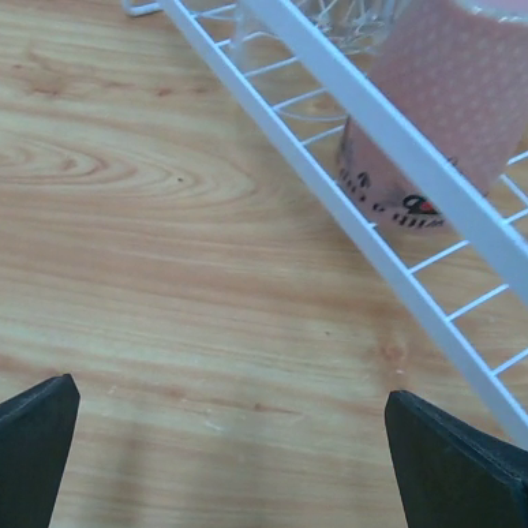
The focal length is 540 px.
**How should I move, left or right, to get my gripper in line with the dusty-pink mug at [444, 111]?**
Right.

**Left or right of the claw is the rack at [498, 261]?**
Right.

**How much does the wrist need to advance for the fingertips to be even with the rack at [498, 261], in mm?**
~36 mm.

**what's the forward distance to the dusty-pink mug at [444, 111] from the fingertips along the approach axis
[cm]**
~9.2 cm.

